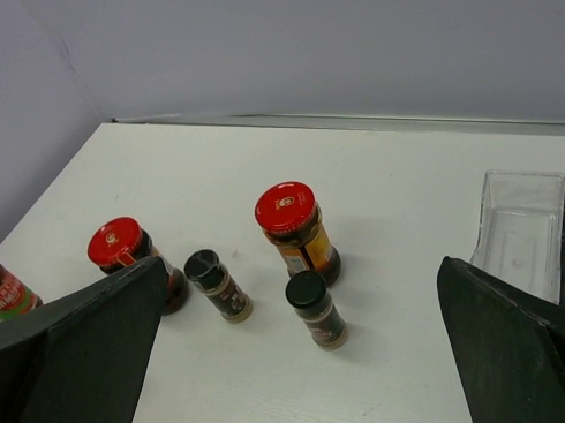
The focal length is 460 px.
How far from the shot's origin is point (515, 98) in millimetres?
611

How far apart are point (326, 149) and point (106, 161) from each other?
1.463 ft

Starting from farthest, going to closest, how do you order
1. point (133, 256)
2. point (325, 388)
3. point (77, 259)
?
point (77, 259) > point (133, 256) > point (325, 388)

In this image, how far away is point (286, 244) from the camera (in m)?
0.478

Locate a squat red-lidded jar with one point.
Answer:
(298, 231)

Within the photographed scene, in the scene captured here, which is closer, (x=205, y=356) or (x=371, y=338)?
(x=371, y=338)

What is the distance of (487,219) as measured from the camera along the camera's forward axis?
0.534m

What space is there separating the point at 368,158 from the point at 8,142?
0.667 meters

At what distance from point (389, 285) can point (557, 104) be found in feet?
1.133

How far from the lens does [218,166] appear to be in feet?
2.512

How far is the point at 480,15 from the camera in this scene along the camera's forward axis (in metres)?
0.536

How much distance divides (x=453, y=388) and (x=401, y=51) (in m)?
0.437

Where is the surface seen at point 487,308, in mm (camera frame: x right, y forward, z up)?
(49, 107, -23)

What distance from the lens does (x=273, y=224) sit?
0.462 m

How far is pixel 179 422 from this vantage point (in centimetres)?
50.2

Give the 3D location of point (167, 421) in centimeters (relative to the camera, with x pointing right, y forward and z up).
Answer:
(-12.6, 50.8, -23.1)

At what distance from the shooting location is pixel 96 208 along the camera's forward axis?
0.799 metres

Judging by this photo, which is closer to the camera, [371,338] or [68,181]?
[371,338]
